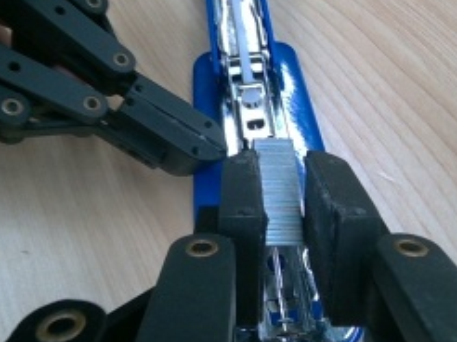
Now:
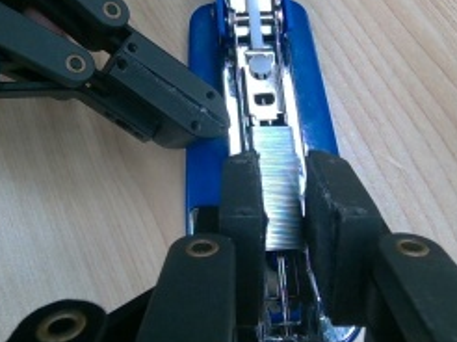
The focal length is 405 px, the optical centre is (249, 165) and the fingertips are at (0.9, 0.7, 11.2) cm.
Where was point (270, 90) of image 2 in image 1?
[261, 117]
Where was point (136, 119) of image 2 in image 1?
[145, 149]
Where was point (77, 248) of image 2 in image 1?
[100, 271]
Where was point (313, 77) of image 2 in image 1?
[303, 105]
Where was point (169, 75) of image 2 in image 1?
[172, 109]
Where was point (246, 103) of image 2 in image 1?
[240, 129]
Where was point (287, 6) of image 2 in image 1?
[272, 45]
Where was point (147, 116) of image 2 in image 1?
[155, 145]
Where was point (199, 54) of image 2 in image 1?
[201, 95]
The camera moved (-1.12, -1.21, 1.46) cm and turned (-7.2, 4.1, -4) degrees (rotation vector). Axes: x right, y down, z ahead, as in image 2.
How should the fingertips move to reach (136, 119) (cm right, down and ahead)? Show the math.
Match in image 1: (145, 149)
Lens distortion: small
Corrected for the turn = (145, 149) rotated by (7.2, -4.1, 4) degrees = (115, 88)
Shift in y = 88 - 119 = -31 px
Pixels from centre = 88 - 165 = -77 px
Depth = (focal length × move down - pixels from centre × move ahead) / shift = (405 × (-1.21) - (-77) × 1.46) / (-31) = (-490.05 - (-112.42)) / (-31) = -377.63 / (-31) = 12.2 cm
Right of the camera = (x - centre x) × depth / focal length = (136 - 249) × 12.2 / 405 = -3.4 cm
Down from the camera = (y - centre y) × depth / focal length = (119 - 165) × 12.2 / 405 = -1.4 cm
From the fingertips = (right, down, depth) - fingertips = (-3.4, -1.4, 12.2) - (0.9, 0.7, 11.2) = (-4.3, -2.1, 1.0) cm
Between the fingers? no
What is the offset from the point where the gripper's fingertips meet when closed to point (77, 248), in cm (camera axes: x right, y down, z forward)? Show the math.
Match in image 1: (100, 271)
Lens distortion: small
Corrected for the turn = (100, 271) rotated by (7.2, -4.1, 4) degrees = (65, 209)
Shift in y = 209 - 248 = -39 px
Pixels from centre = 209 - 165 = 44 px
Depth = (focal length × move down - pixels from centre × move ahead) / shift = (405 × (-1.21) - 44 × 1.46) / (-39) = (-490.05 - 64.24) / (-39) = -554.29 / (-39) = 14.2 cm
Right of the camera = (x - centre x) × depth / focal length = (77 - 249) × 14.2 / 405 = -6.0 cm
Down from the camera = (y - centre y) × depth / focal length = (248 - 165) × 14.2 / 405 = 2.9 cm
From the fingertips = (right, down, depth) - fingertips = (-6.0, 2.9, 14.2) - (0.9, 0.7, 11.2) = (-6.9, 2.2, 3.0) cm
Between the fingers? no
